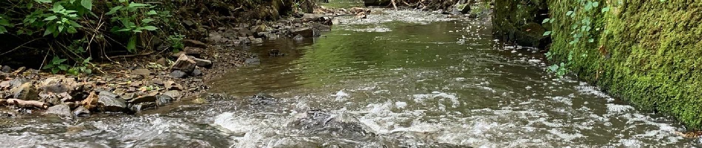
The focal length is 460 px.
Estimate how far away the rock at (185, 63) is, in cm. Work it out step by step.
Opposite edges: (176, 60), (193, 70)
Actual size ~ 28.7 cm
Size in pixels = sqrt((193 - 176)**2 + (70 - 60)**2) = 20 px
Distance from the camera = focal length * actual size / size in pixels = 460 * 28.7 / 20 = 660.1 cm
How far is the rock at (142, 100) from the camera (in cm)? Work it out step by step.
Opposite edges: (129, 101), (155, 98)
Actual size ~ 28.0 cm
Size in pixels = sqrt((155 - 129)**2 + (101 - 98)**2) = 26 px
Distance from the camera = focal length * actual size / size in pixels = 460 * 28.0 / 26 = 495.4 cm
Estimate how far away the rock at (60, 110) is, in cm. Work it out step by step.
Opposite edges: (45, 111), (72, 114)
Actual size ~ 24.9 cm
Size in pixels = sqrt((72 - 45)**2 + (114 - 111)**2) = 27 px
Distance from the camera = focal length * actual size / size in pixels = 460 * 24.9 / 27 = 424.2 cm
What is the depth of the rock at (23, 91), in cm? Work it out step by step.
Opposite edges: (12, 91), (38, 91)
Actual size ~ 26.0 cm
Size in pixels = 38 - 12 = 26 px
Distance from the camera = focal length * actual size / size in pixels = 460 * 26.0 / 26 = 460.0 cm
